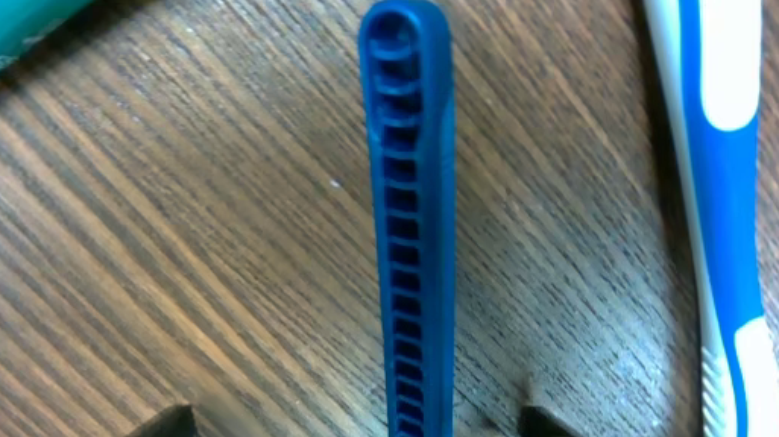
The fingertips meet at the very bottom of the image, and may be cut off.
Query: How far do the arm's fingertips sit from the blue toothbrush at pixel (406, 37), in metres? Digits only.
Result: 0.070
